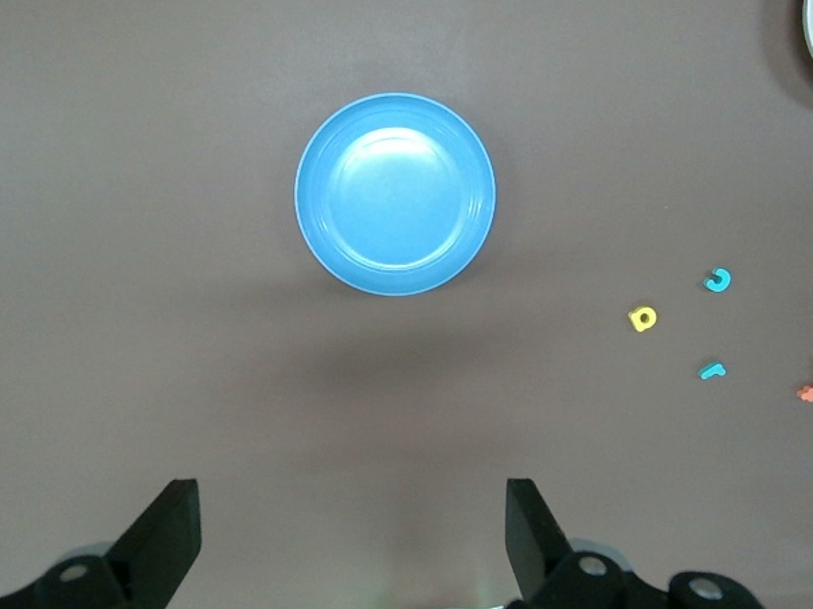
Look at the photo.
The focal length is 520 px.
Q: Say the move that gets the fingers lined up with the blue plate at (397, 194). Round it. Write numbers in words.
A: Two centimetres right / thirteen centimetres up.
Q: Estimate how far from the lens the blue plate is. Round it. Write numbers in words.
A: Fifty-three centimetres.
